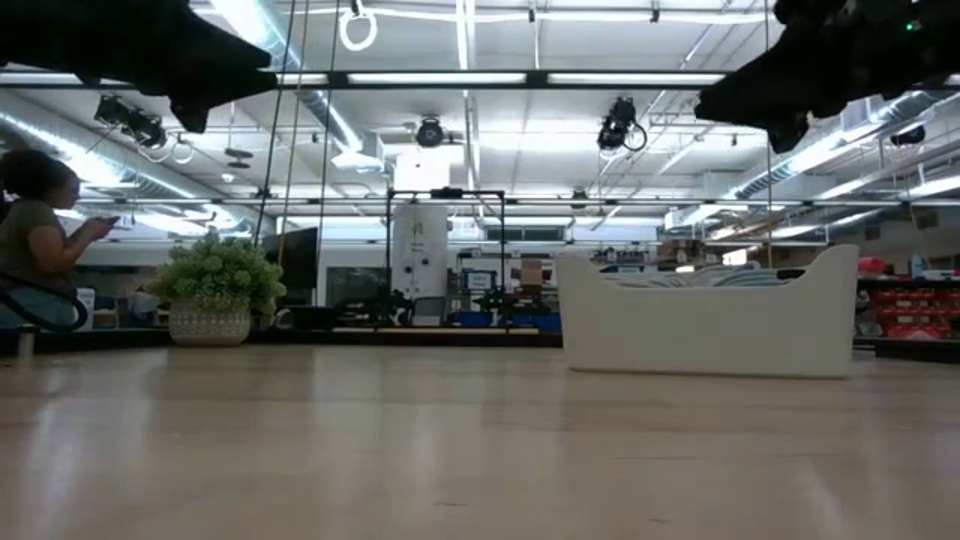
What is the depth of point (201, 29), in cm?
37.8
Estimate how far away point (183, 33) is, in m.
0.38
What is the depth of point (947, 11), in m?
0.33
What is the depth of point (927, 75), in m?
0.35
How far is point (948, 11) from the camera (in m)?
0.33
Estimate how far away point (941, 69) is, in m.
0.35
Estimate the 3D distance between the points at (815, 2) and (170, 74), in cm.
51.7
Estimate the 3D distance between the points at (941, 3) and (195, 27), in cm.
53.6
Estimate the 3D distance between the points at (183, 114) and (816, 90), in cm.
51.4
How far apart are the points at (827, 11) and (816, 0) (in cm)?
1.8
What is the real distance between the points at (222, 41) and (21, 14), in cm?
13.4
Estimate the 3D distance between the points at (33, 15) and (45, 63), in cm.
3.6
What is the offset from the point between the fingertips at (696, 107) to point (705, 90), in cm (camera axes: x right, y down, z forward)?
0.0, -0.8, -1.5
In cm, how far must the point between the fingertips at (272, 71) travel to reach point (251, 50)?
2.6
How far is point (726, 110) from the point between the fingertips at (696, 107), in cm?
2.7
